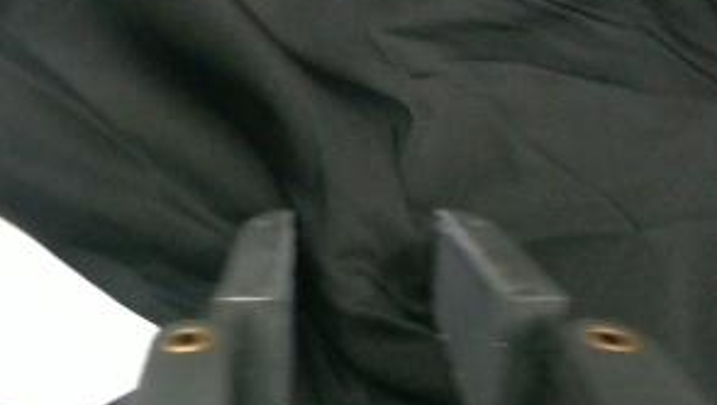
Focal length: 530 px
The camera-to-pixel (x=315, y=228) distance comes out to 4.6 inches.
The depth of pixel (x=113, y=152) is 4.6 inches.
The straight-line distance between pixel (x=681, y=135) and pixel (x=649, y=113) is 0.4 inches.
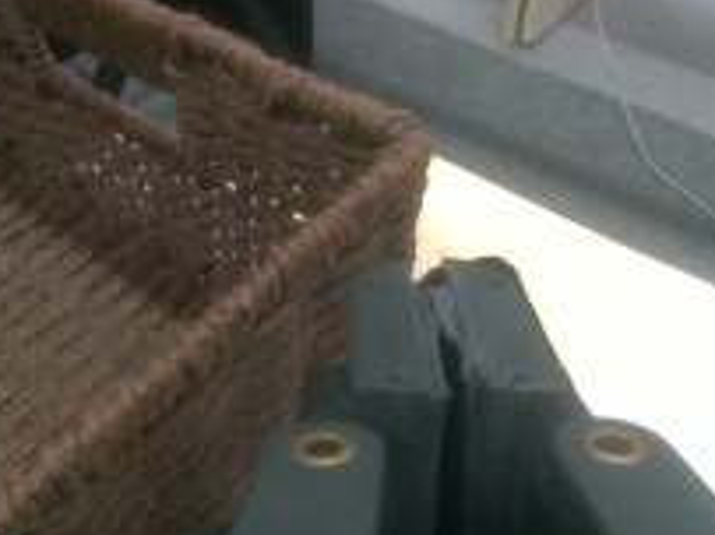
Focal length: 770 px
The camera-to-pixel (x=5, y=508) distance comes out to 5.0 inches.
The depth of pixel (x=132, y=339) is 11.1 inches.
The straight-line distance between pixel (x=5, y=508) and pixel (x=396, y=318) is 3.2 inches.
